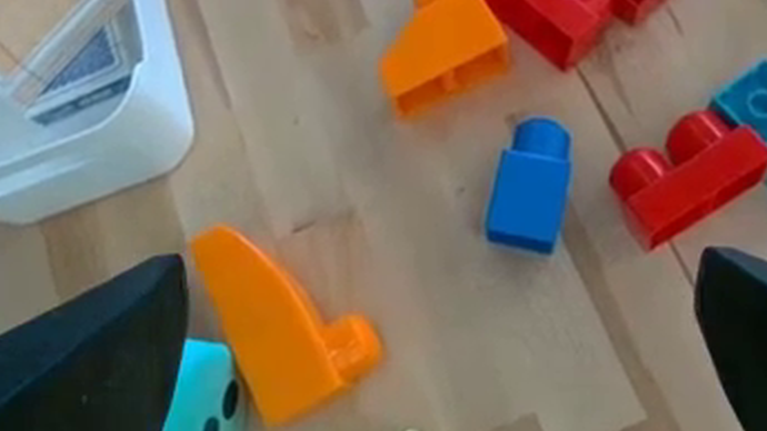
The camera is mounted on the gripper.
To keep a tool well away from the blue peg block at pixel x=759, y=103, on which side of the red stud block at pixel x=556, y=16 should it wait, left or right in the image?
Answer: Left
If the blue peg block at pixel x=759, y=103 started tipping sideways toward the red stud block at pixel x=556, y=16, which side of the blue peg block at pixel x=759, y=103, left or right as the camera sees it, would need a brace?
Answer: Left
